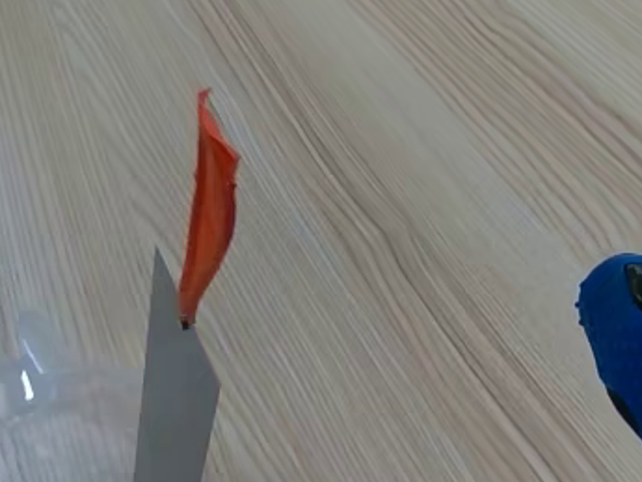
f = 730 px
pixel (214, 177) distance from viewpoint (centimetres): 13
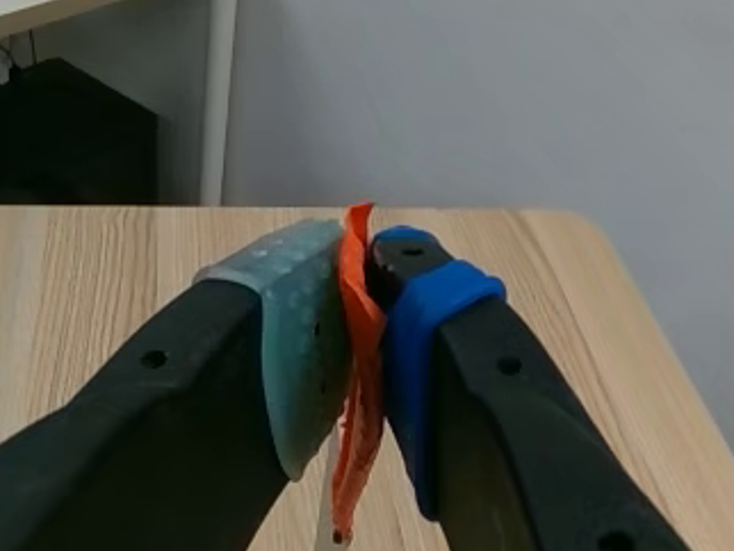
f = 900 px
pixel (550, 262) distance from viewpoint (centimetres): 77
